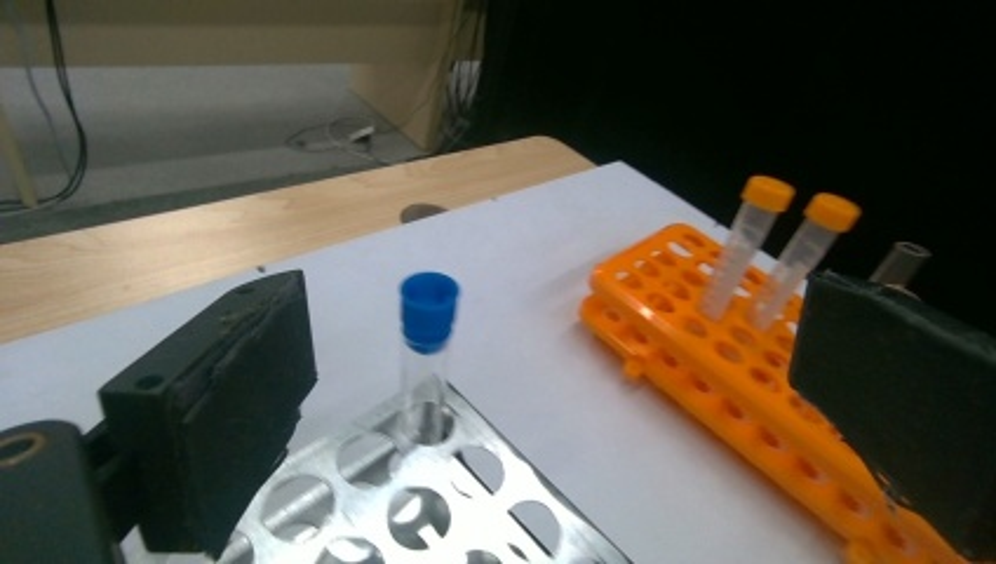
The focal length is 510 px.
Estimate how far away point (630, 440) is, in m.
0.278
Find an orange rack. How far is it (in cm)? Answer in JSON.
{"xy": [715, 363], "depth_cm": 26.8}
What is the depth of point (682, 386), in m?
0.289
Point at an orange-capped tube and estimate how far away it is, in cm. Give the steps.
Pixel: (832, 210)
Edges: (752, 308), (844, 198)
Size in the image = sqrt((844 - 752)^2 + (308 - 198)^2) = 143 px
Actual size: about 7.6 cm
Depth = focal length * actual size / size in the image = 510 * 7.6 / 143 = 27.1 cm
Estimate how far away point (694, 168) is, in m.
1.139
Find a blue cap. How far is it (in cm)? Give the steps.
Pixel: (431, 290)
Edges: (428, 273), (428, 353)
Size in the image = 353 - 273 = 80 px
Actual size: about 2.3 cm
Depth = focal length * actual size / size in the image = 510 * 2.3 / 80 = 14.7 cm
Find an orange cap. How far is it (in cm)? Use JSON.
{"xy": [769, 193], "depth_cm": 25.5}
